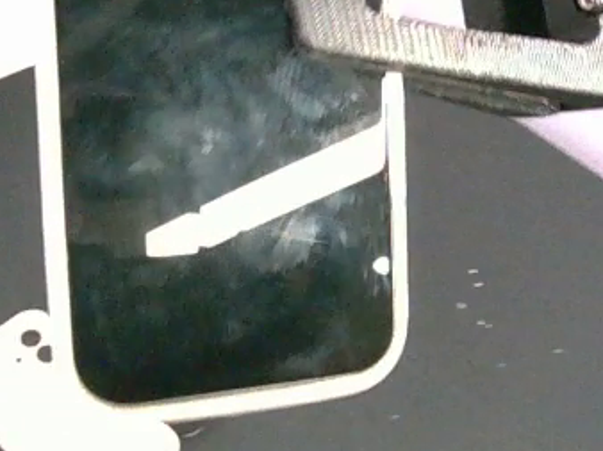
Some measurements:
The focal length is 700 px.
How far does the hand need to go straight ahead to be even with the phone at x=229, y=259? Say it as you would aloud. Five centimetres
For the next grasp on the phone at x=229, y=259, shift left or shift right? Left
